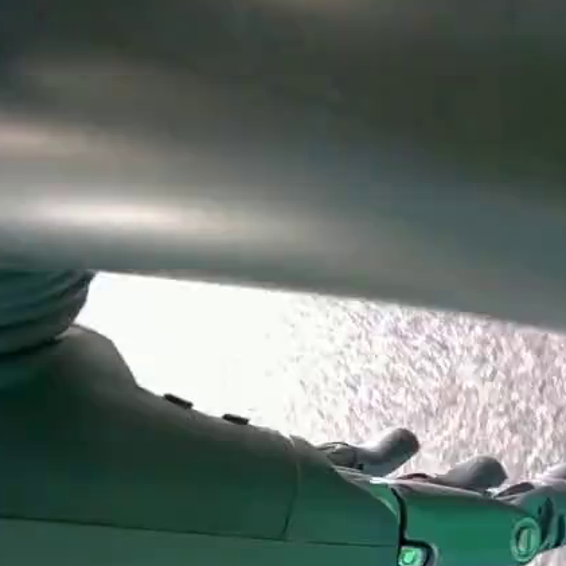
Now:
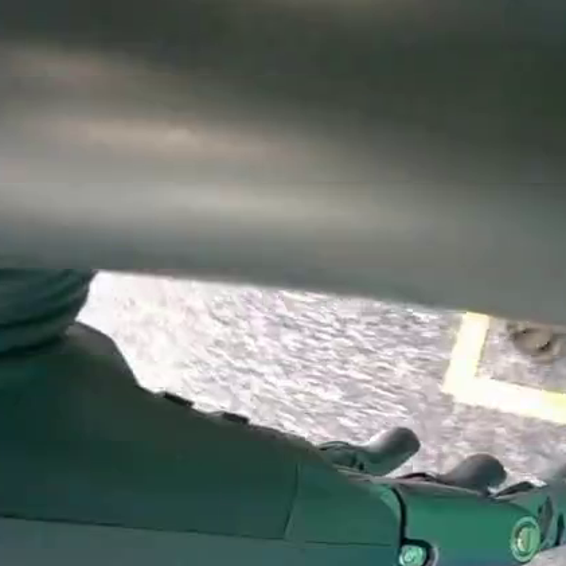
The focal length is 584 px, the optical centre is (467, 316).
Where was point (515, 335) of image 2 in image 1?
out of view
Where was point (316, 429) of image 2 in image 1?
[444, 328]
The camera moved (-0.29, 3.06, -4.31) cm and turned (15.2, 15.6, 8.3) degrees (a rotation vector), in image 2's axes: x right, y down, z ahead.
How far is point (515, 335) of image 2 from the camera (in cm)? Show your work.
Same point in image 1: out of view, so can't triangulate
Depth ≈ 28.5 cm
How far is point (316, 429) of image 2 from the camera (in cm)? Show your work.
Same point in image 1: (444, 328)
Lens distortion: small
Without the rotation = (444, 328) rotated by (-15.2, -15.6, -8.3) degrees = (288, 509)
Shift in y = 509 - 429 = 80 px
Pixels from centre = 509 - 316 = 193 px
Depth = (focal length · move down - pixels from centre · move ahead) / shift = (584 · 3.06 - 193 · (-4.31)) / 80 = (1787.04 - (-831.83)) / 80 = 2618.87 / 80 = 32.7 cm
